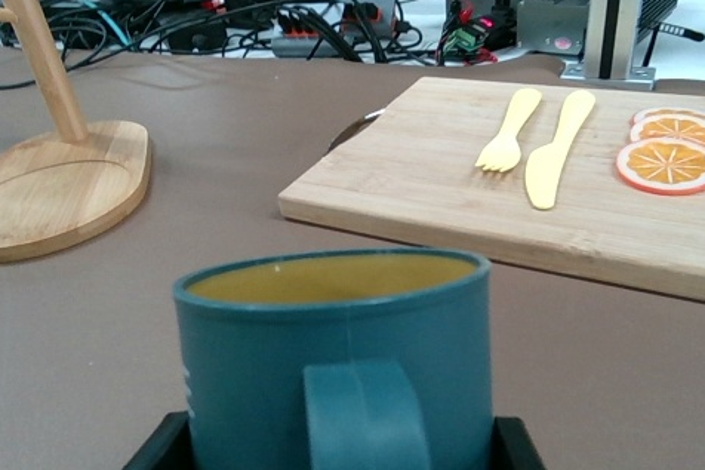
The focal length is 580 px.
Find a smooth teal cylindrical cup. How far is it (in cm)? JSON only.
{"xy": [338, 365], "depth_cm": 11.0}
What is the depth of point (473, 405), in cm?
12.8
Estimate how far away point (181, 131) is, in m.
0.524
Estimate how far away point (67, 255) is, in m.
0.359
